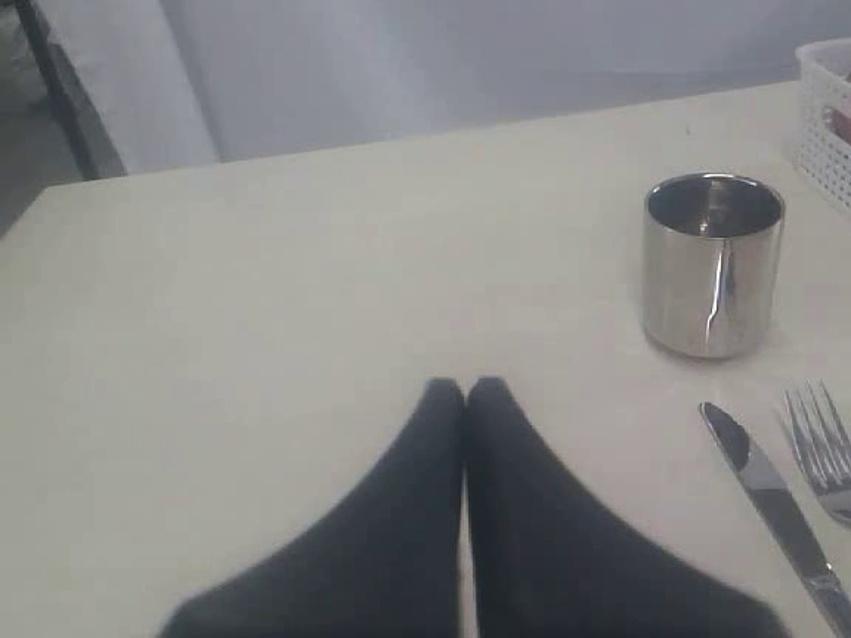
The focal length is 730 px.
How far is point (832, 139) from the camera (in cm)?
46.6
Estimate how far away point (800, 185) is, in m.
0.518
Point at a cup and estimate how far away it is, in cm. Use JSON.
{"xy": [698, 239], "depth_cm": 33.2}
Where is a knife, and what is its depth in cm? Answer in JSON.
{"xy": [754, 468], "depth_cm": 31.3}
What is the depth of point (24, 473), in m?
0.357
